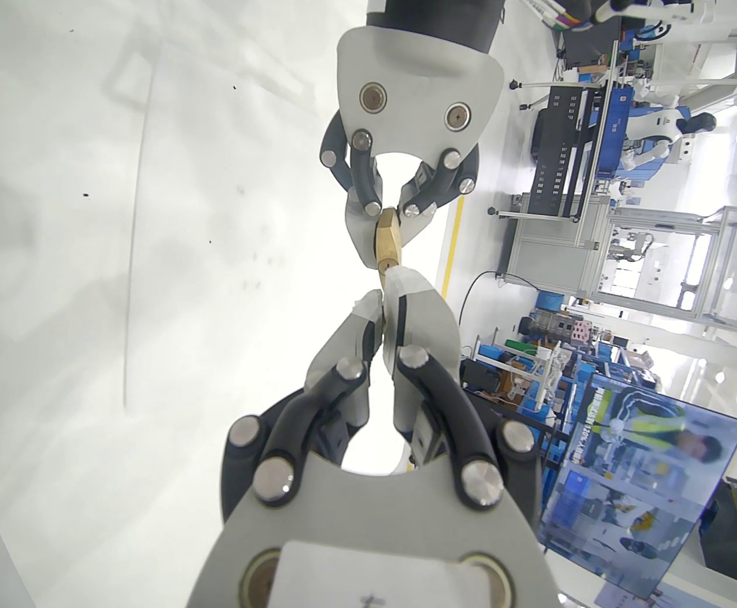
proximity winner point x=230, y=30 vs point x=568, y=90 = point x=230, y=30
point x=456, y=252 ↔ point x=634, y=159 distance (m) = 2.31
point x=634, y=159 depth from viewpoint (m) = 2.61
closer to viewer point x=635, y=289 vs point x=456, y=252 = point x=456, y=252
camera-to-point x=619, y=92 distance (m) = 1.95
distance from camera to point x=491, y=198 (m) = 2.56
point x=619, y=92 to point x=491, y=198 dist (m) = 1.24
